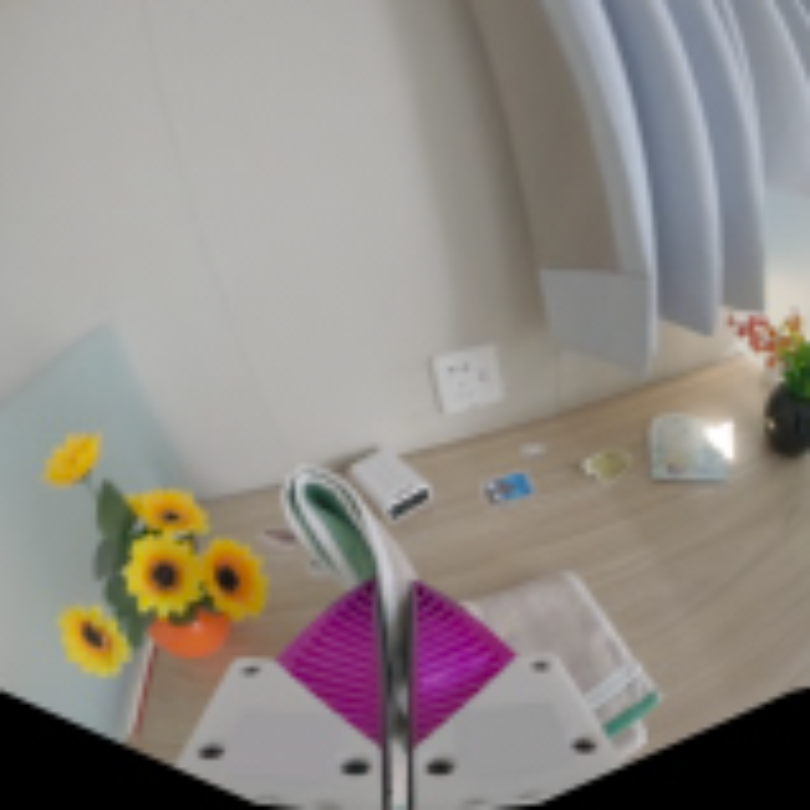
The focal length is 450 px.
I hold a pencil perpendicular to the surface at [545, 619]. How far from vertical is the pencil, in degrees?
approx. 1°
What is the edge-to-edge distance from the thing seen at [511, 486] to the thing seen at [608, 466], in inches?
approx. 3 inches
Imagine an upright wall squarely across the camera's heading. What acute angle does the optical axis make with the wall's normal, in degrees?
approx. 30°
